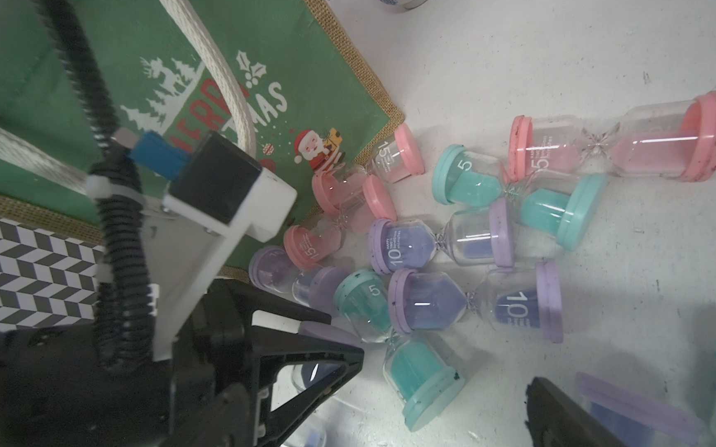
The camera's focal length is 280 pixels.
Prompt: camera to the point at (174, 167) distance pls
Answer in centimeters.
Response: about 11.6cm

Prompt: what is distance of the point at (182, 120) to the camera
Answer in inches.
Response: about 8.0in

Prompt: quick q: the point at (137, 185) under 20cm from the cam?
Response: yes

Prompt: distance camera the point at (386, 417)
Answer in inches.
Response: about 7.3in

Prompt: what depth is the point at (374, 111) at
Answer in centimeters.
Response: about 30.1cm

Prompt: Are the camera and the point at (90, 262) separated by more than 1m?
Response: no

